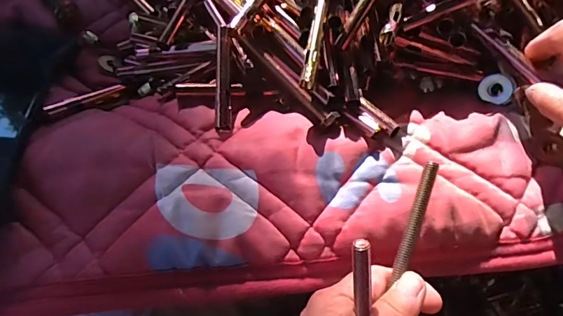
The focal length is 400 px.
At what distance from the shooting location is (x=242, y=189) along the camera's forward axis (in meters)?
0.275

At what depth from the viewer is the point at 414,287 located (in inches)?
8.66

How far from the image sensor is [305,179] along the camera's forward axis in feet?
0.906

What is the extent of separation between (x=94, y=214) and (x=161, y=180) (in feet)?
0.153

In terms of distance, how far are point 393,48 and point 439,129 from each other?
77 millimetres

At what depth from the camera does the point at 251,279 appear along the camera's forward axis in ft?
0.854

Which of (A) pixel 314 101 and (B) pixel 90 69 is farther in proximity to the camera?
(B) pixel 90 69

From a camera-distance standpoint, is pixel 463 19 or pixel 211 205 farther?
pixel 463 19

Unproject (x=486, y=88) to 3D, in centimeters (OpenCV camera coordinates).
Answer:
(16.6, -5.6, 32.0)

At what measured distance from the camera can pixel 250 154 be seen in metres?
0.280

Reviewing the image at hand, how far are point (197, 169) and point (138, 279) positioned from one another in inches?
3.16

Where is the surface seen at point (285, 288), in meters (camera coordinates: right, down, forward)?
(0.003, 0.087, 0.265)

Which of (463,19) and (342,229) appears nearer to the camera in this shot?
(342,229)

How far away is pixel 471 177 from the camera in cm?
28.2

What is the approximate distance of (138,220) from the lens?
0.255 meters

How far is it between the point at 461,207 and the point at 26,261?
0.284 meters

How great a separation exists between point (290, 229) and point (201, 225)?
0.196 ft

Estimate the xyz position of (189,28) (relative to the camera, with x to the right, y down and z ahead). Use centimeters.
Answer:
(-7.8, -11.0, 33.5)

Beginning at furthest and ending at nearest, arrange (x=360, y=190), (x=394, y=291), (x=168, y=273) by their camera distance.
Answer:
1. (x=360, y=190)
2. (x=168, y=273)
3. (x=394, y=291)

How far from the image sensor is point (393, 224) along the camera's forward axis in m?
0.268

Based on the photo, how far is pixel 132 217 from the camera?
10.04 inches

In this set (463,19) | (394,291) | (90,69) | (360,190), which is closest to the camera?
(394,291)
